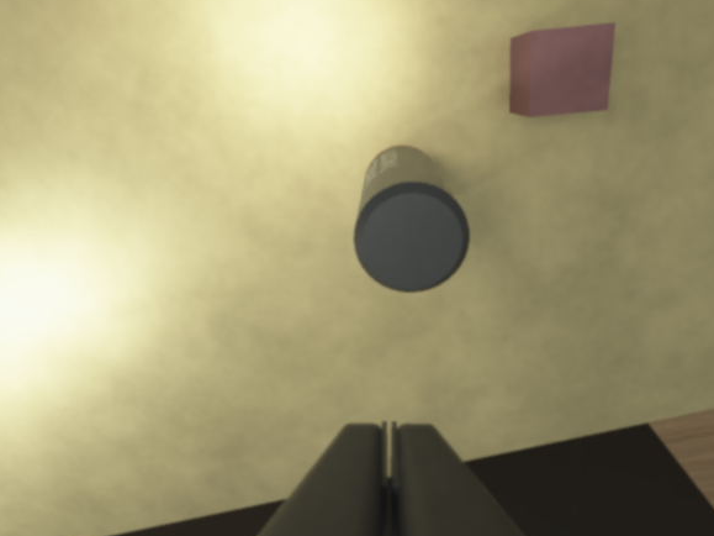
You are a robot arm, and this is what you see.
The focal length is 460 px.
Prompt: Quick one: depth of the spot at pixel column 83, row 75? In mm, please.
Response: Close to 314 mm.

Prompt: How far is the can seen at column 408, row 222 from where the picture was taken? In mm, please.
Response: It's 200 mm away.

Prompt: What's the distance from my viewpoint to the spot at pixel column 246, row 527? In mm, please.
Response: About 747 mm.

Prompt: Note to self: check how much farther the spot at pixel column 644, row 325 is from the camera than the block seen at column 561, row 71. In mm, please.
Response: Just about 106 mm.

Prompt: Now determine: the spot at pixel column 678, row 124 or the spot at pixel column 578, row 298, which is farther from the camera?
Response: Looks like the spot at pixel column 578, row 298.

Prompt: i need the depth for the spot at pixel column 337, row 211
In mm, please.
Response: I'd say 339 mm.

